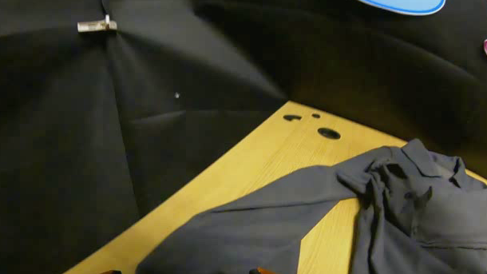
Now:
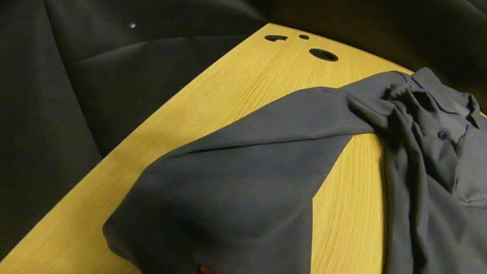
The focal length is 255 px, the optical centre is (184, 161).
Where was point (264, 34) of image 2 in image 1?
[283, 114]
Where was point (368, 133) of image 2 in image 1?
[352, 198]
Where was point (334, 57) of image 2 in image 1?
[338, 135]
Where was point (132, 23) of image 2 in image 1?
[176, 93]
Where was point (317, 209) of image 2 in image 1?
[300, 250]
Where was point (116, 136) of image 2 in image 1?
[152, 194]
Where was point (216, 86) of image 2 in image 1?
[242, 159]
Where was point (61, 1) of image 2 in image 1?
[122, 63]
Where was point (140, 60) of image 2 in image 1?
[180, 126]
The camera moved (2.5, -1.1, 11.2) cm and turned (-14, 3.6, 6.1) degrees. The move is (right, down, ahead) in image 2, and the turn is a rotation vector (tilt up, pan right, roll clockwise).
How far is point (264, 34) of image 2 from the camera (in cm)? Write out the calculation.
Same point in image 1: (283, 114)
Lens distortion: too large to triangulate
Depth ≈ 43.7 cm
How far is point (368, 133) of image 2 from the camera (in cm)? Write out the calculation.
Same point in image 1: (352, 198)
Lens distortion: too large to triangulate
Depth ≈ 22.6 cm
